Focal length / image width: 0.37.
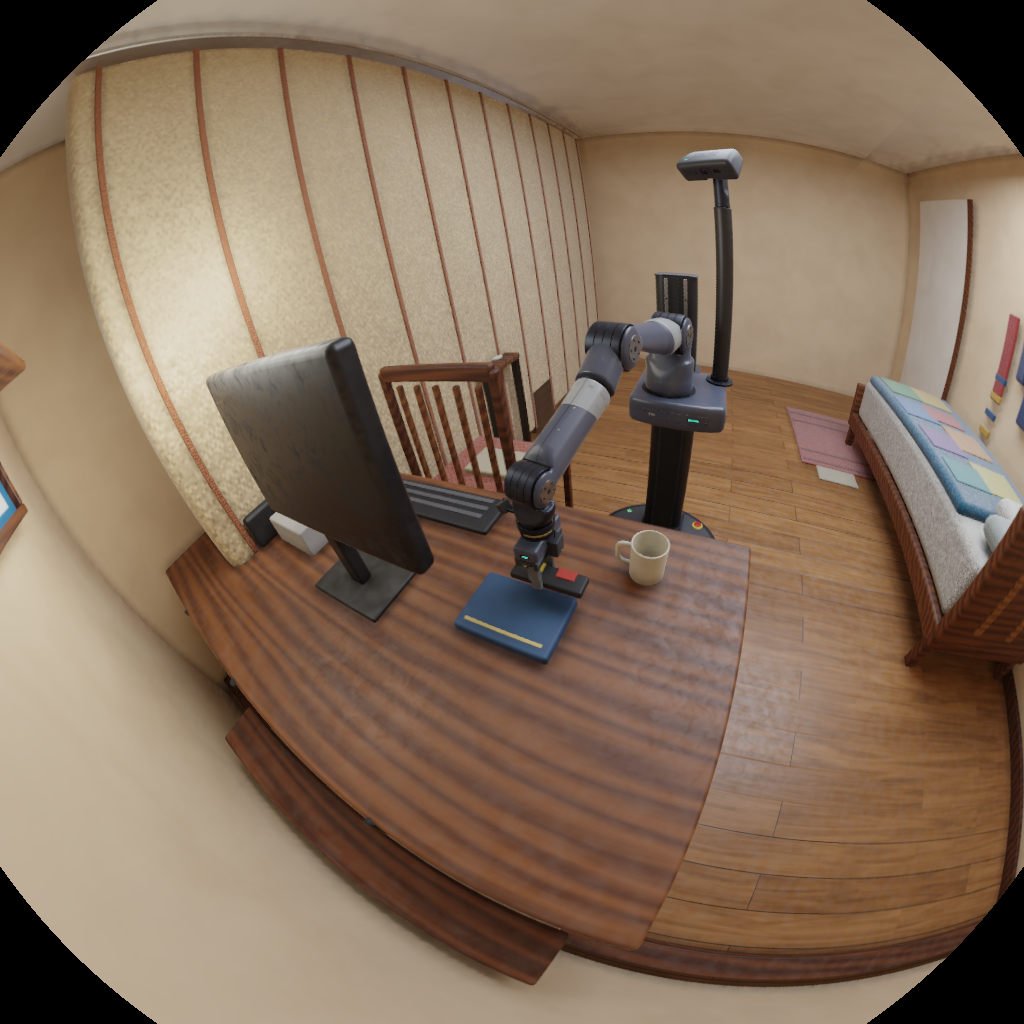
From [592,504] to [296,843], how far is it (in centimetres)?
207.9

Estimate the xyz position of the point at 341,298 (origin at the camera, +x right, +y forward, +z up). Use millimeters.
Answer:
(-648, 1165, 811)

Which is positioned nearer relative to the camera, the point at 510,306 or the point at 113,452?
the point at 113,452

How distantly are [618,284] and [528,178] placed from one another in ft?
6.416

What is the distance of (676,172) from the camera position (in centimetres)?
239.8

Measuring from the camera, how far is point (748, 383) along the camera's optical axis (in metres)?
3.230

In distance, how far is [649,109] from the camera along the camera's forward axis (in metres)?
1.631

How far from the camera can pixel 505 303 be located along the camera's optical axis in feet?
6.944

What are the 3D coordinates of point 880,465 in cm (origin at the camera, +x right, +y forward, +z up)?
(234.2, 155.2, 29.6)

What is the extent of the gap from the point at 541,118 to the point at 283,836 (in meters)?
4.476

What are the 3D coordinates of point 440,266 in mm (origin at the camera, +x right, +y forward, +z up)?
(-353, 1557, 1212)

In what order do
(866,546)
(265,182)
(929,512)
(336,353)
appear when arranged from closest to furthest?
(336,353)
(265,182)
(929,512)
(866,546)

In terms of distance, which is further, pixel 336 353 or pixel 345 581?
pixel 345 581

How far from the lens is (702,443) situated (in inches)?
97.79

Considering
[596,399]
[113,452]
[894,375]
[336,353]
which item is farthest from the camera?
[894,375]

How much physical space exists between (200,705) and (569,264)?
381.6 centimetres

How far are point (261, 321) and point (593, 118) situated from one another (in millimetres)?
3397

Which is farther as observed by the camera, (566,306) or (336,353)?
(566,306)

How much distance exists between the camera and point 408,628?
0.796 meters

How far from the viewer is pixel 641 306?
3614 millimetres

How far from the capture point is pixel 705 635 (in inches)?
26.05

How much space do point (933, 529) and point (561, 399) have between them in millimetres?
3058

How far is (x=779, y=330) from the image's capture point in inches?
116.32
